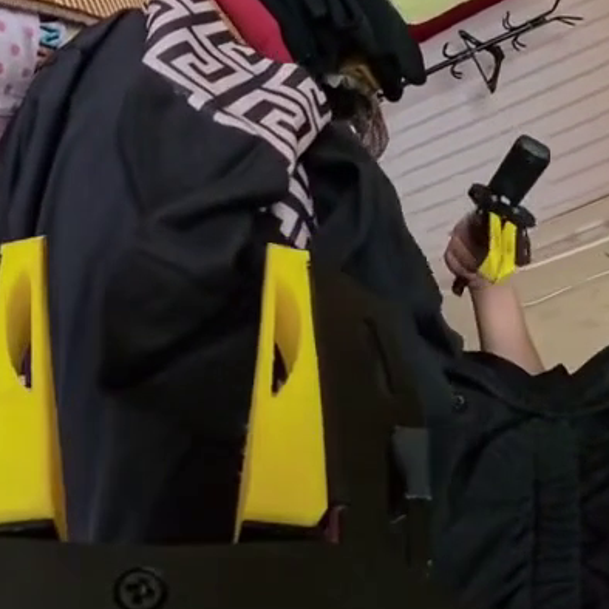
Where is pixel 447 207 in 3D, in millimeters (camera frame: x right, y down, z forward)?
(1151, -718, 3383)

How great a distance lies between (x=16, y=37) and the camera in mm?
267

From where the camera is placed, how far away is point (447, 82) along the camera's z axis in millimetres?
3004

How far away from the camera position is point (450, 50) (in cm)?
279.9

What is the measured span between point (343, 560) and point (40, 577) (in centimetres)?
4.2

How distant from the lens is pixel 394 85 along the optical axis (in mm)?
1098

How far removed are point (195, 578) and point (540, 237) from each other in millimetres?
3613

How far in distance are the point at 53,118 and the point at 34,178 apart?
0.046m

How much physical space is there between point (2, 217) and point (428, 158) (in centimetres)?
340.8

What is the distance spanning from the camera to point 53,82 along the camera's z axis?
0.250 metres

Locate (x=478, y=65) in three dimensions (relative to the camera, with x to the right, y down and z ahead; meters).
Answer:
(1.310, -1.563, 2.714)

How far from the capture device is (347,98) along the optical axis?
3.975 ft

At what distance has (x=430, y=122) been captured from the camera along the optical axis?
3181mm

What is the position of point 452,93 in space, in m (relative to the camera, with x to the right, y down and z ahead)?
(1.190, -1.501, 3.026)

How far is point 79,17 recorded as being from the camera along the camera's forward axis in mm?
325

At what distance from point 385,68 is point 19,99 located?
955 mm

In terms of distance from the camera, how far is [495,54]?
2680mm
